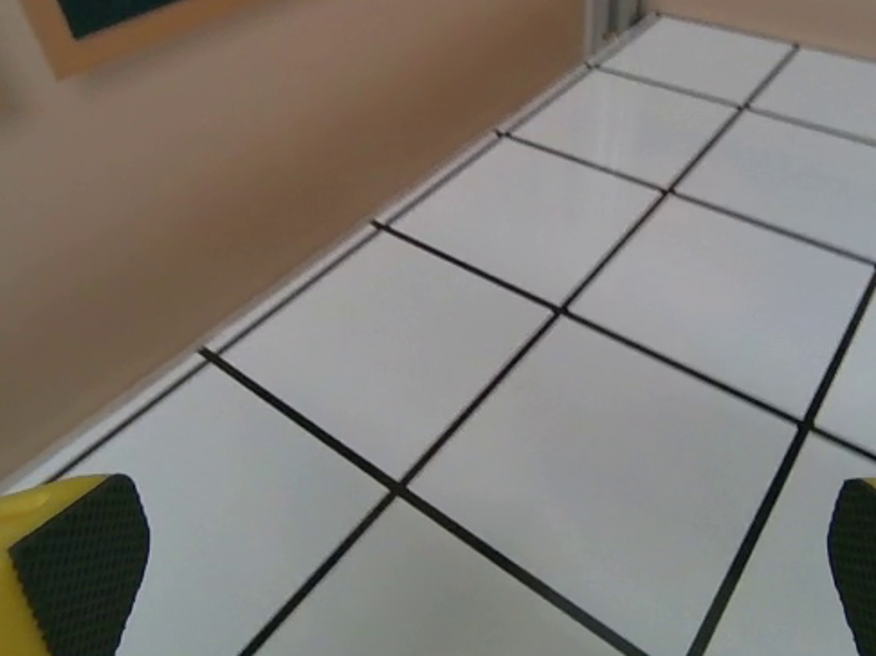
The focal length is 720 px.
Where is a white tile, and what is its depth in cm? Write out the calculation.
Location: (608, 471)
Opposite edges: (497, 391), (734, 549)
Apparent span = √((734 − 497)² + (549 − 391)²) = 285 px
Physical span ≈ 9.4 cm
Distance = focal length × physical span / apparent span = 720 × 9.4 / 285 = 23.7 cm
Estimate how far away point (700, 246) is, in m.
0.324
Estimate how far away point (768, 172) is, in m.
0.365
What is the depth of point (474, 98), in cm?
45.0
